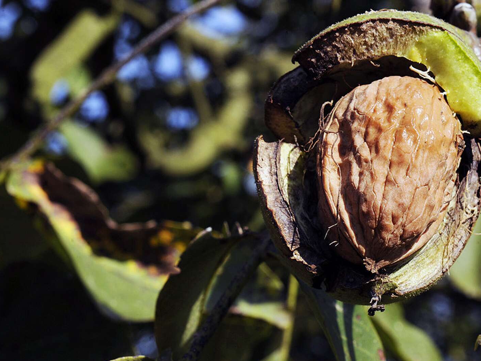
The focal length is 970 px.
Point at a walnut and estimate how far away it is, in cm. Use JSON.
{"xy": [387, 169], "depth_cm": 20.0}
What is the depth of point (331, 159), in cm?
20.4
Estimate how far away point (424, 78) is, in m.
0.209
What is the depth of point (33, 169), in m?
0.297
